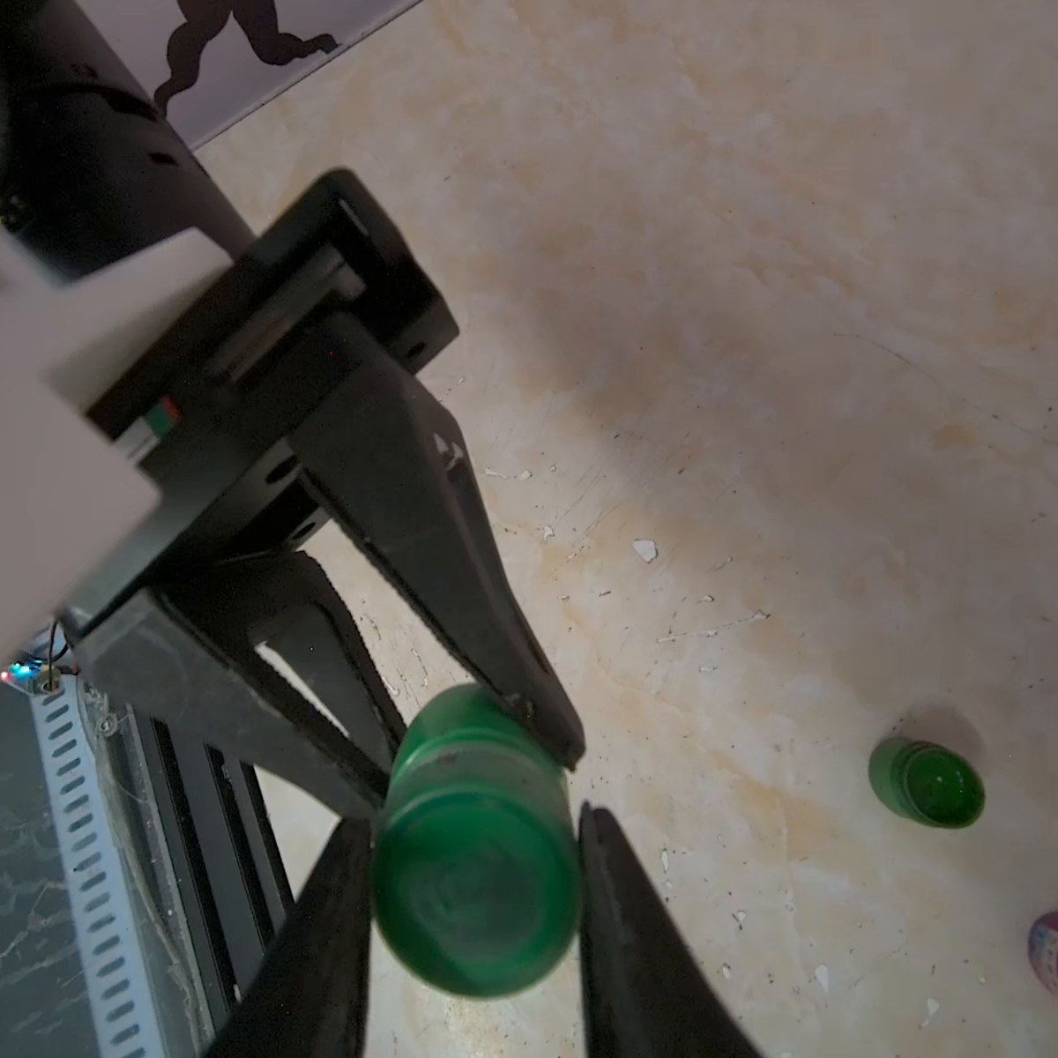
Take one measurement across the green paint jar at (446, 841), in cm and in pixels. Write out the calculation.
Actual size ≈ 2.9 cm
Edges: (376, 841), (575, 841)
Size in the image = 575 - 376 = 199 px
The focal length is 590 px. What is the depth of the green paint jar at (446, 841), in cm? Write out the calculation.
Distance from the camera = focal length · actual size / size in the image = 590 · 2.9 / 199 = 8.6 cm
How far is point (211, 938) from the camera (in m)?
0.335
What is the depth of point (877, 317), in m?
0.338
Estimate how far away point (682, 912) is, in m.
0.290
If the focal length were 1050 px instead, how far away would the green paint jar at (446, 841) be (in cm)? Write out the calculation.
Distance from the camera = focal length · actual size / size in the image = 1050 · 2.9 / 199 = 15.3 cm
